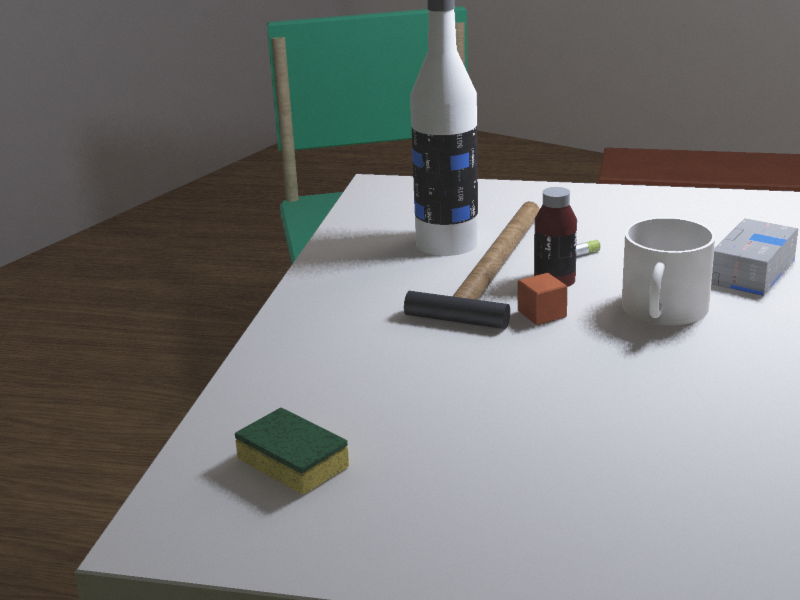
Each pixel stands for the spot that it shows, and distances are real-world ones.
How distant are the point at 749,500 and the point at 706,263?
32.4 cm

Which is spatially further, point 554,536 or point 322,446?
point 322,446

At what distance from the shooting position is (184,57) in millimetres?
3895

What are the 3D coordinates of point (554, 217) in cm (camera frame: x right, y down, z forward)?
(16.7, -8.9, 128.5)

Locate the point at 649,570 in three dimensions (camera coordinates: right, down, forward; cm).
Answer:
(18.7, 20.2, 88.7)

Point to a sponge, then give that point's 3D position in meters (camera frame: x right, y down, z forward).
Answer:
(292, 450), at (-0.091, 0.127, 1.001)

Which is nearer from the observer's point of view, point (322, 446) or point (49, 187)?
point (322, 446)

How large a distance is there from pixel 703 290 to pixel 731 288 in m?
0.089

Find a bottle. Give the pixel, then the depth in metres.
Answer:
[444, 143], 1.345 metres

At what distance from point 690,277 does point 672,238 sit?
3.34 inches

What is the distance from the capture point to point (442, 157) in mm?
1353

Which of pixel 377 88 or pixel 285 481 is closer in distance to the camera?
pixel 285 481

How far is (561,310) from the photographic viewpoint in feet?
4.095

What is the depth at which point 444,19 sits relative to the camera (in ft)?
4.286

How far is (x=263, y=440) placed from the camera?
1016mm

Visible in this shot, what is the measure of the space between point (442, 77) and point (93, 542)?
4.489 ft

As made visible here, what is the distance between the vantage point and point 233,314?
3.144 meters

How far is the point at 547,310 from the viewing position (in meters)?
1.240

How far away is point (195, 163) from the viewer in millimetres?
4051
